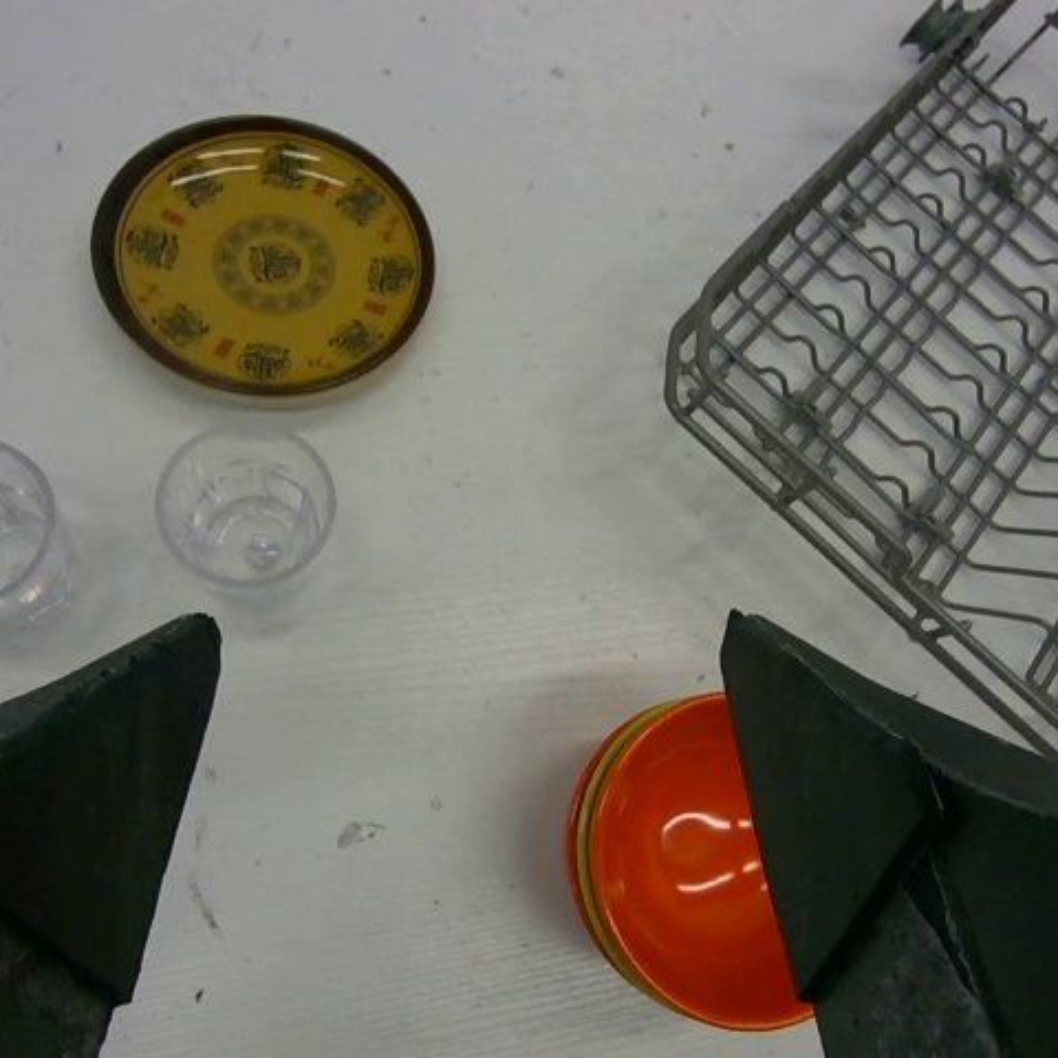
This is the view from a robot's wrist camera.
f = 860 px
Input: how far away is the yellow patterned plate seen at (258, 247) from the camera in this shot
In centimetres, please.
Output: It's 40.2 cm away.
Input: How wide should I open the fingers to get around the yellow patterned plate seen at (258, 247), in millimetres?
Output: Around 150 mm, I'd say.
